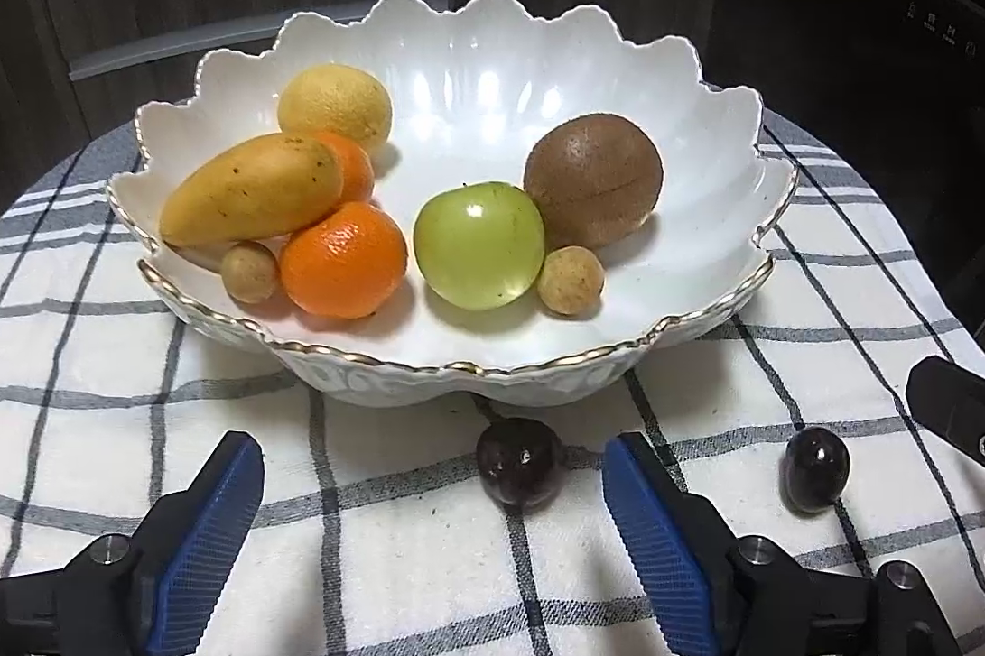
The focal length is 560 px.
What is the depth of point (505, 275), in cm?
18.9
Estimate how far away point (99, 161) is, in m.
0.327
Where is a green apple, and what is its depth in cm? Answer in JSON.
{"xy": [480, 245], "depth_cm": 18.6}
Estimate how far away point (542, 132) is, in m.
0.303
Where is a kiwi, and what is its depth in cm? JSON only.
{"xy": [593, 178], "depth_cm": 20.1}
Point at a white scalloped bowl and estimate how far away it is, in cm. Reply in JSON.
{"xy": [512, 78], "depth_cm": 31.2}
